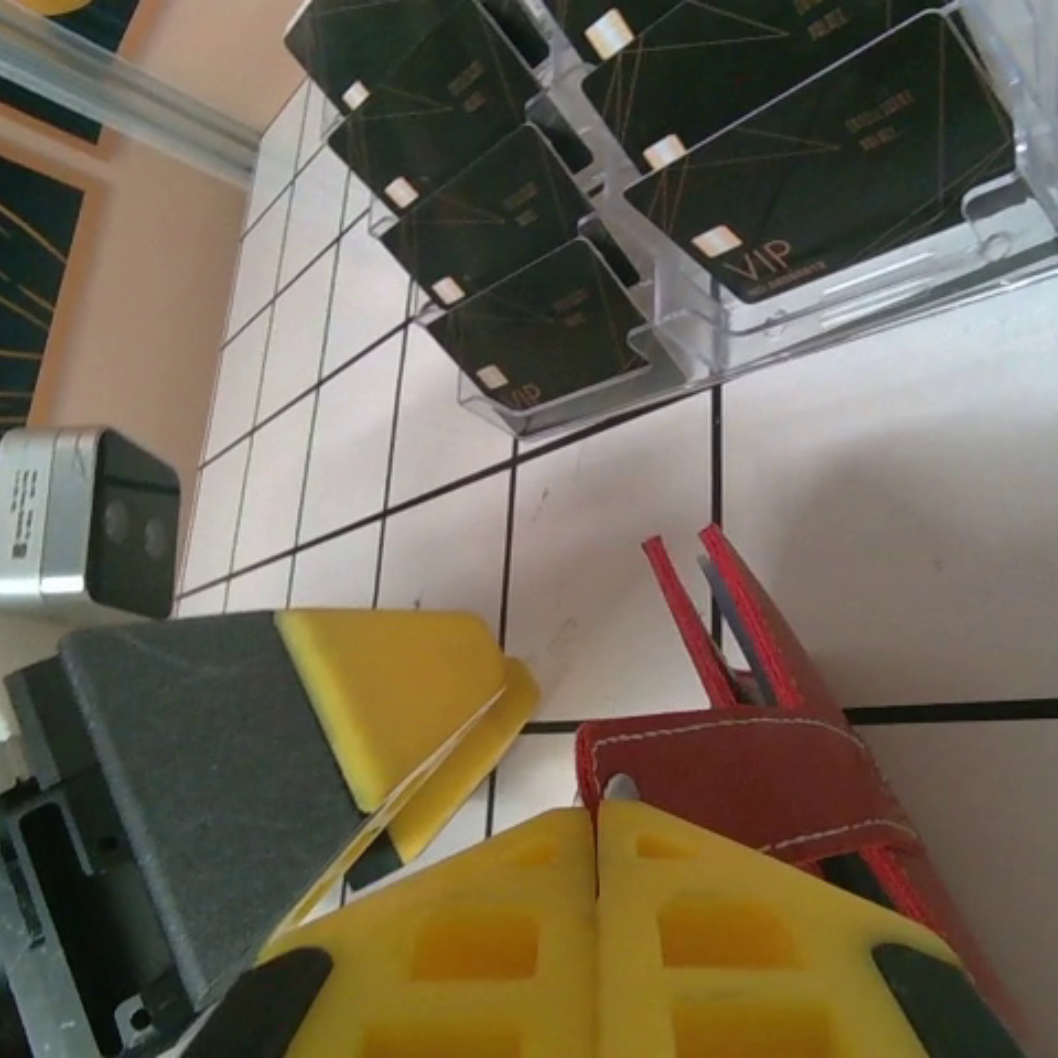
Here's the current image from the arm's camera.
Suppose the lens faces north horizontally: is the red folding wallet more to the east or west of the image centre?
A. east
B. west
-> A.
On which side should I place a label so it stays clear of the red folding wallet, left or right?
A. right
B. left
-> B.
